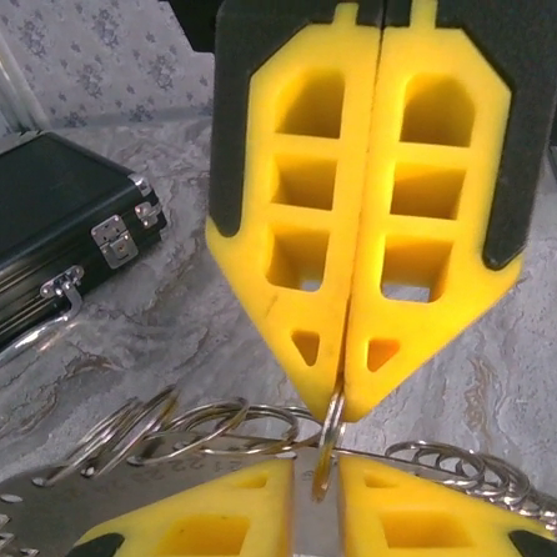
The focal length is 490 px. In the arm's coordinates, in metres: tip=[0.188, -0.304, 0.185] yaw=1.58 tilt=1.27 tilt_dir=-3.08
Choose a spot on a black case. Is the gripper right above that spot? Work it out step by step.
Black case: at (13, 237)
Going straight down, the gripper lands: below the image
Error right in the image ≈ -0.244 m
Error up in the image ≈ 0.256 m
Image right, in the arm's axes = (cos(yaw), sin(yaw)) = (cos(1.58), sin(1.58)) = (-0.009, 1.000)
Image up, in the arm's axes = (-sin(yaw), cos(yaw)) = (-1.000, -0.009)
Move = error right · image right + error up · image up = -0.244 · (-0.009, 1.000) + 0.256 · (-1.000, -0.009) = (-0.254, -0.246) m
Target = tip + move = (0.188, -0.304) + (-0.254, -0.246) = (-0.066, -0.550) m
Length of the move = √((-0.254)² + (-0.246)²) = 0.354 m
Lined up (within 0.02 m)? 0.354 ≥ 0.02, so no
